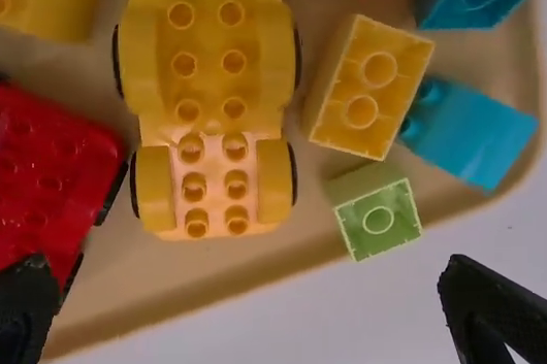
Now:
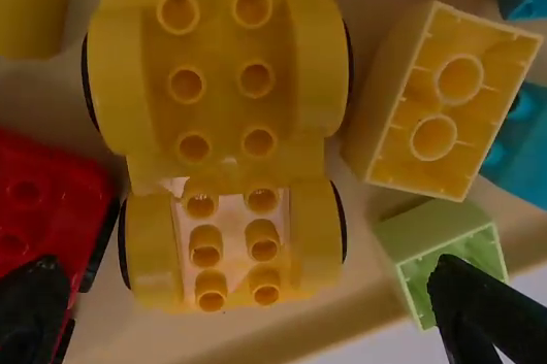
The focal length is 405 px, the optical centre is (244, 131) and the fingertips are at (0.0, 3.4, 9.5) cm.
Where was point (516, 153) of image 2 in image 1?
[429, 128]
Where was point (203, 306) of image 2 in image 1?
[190, 233]
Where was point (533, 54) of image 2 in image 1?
[429, 53]
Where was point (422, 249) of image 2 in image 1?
[355, 196]
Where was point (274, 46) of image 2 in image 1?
[245, 41]
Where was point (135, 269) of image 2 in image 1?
[143, 199]
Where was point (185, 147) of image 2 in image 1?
[182, 111]
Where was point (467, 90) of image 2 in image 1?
[385, 77]
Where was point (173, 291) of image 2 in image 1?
[169, 217]
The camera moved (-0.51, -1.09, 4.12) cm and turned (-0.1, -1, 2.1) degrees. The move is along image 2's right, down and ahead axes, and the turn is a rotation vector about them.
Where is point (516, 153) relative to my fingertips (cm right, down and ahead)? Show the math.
In image 1: (429, 128)
Lens distortion: small
With the camera's turn undone = (429, 128) rotated by (0.1, 1, -2.1) degrees = (437, 120)
Shift in x = 437 - 516 = -79 px
Pixels from centre = 437 - 244 = 193 px
Depth = (focal length · move right - pixels from centre · move ahead) / shift = (405 · (-0.51) - 193 · 4.12) / (-79) = (-206.55 - 795.16) / (-79) = -1001.71 / (-79) = 12.7 cm
Right of the camera ≈ 8.7 cm
Down from the camera ≈ 0.7 cm
From the fingertips = (right, down, depth) - fingertips = (8.7, 0.7, 12.7) - (0.0, 3.4, 9.5) = (8.7, -2.7, 3.2) cm
If I closed now, would that point be between the fingertips? no
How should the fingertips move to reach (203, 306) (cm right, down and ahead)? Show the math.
In image 1: (190, 233)
Lens distortion: small
With the camera's turn undone = (190, 233) rotated by (0.1, 1, -2.1) degrees = (201, 234)
Shift in y = 234 - 306 = -72 px
Pixels from centre = 234 - 131 = 103 px
Depth = (focal length · move down - pixels from centre · move ahead) / shift = (405 · (-1.09) - 103 · 4.12) / (-72) = (-441.45 - 424.36) / (-72) = -865.81 / (-72) = 12.0 cm
Right of the camera = (x - centre x) · depth / focal length = (203 - 244) · 12.0 / 405 = -1.2 cm
Down from the camera = (y - centre y) · depth / focal length = (306 - 131) · 12.0 / 405 = 5.2 cm
From the fingertips = (right, down, depth) - fingertips = (-1.2, 5.2, 12.0) - (0.0, 3.4, 9.5) = (-1.2, 1.8, 2.5) cm
If I closed now, would that point be between the fingertips? no
